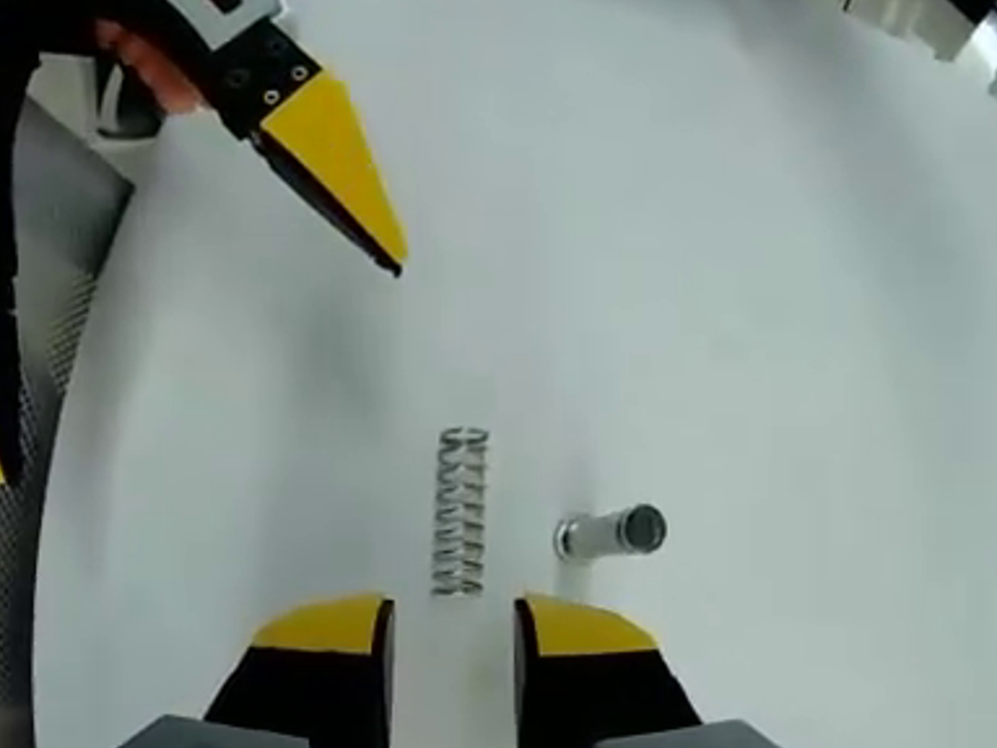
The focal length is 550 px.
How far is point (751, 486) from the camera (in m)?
0.17
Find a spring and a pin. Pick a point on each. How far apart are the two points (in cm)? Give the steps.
Spring: at (466, 507), depth ≈ 17.0 cm
Pin: at (616, 528), depth ≈ 11.8 cm
Difference across the image ≈ 3.3 cm
Depth difference = 17.0 - 11.8 = 5.2 cm
Distance = √(difference across the image² + depth difference²) = √(3.3² + 5.2²) = 6.2 cm
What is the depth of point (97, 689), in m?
0.14
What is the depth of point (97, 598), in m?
0.15
